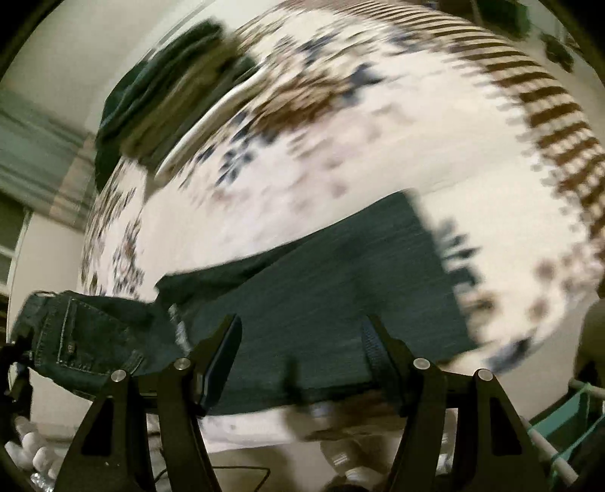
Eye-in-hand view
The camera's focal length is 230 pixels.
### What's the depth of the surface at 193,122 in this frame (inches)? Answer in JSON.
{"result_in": 14.6}

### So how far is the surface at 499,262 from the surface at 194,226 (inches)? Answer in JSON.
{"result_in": 15.2}

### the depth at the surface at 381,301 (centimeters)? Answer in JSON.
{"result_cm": 17.4}

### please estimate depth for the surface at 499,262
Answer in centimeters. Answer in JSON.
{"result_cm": 15.5}

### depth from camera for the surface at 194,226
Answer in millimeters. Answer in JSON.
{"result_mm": 331}

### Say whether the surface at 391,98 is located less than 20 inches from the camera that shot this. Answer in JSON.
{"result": true}

